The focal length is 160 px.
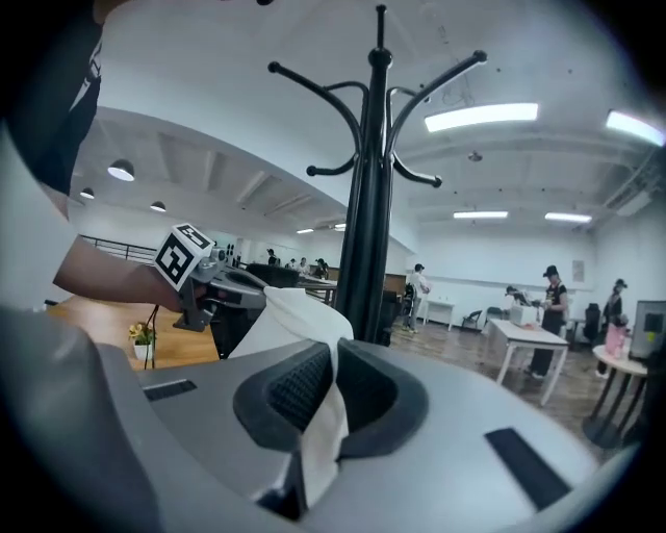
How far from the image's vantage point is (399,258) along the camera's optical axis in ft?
16.986

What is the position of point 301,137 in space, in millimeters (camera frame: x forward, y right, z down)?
(1528, -398, -1490)

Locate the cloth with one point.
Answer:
(303,324)

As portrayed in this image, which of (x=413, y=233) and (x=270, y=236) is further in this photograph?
(x=270, y=236)

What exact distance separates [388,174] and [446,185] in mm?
3934

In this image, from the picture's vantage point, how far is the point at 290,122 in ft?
4.582

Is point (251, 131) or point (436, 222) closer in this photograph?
point (251, 131)

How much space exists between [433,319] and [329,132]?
17.095 feet

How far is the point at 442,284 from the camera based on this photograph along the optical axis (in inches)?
162.31

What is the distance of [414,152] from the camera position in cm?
220.4

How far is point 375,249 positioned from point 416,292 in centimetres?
389.5

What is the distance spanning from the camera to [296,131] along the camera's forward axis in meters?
1.466

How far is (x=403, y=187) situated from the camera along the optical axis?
132.24 inches

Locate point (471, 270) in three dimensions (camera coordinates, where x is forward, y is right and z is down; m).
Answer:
(3.576, 3.825, 0.151)

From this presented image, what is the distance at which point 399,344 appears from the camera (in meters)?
2.633

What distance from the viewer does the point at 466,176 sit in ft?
7.657

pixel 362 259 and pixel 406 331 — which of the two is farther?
pixel 406 331

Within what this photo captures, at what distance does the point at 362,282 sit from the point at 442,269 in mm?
5108
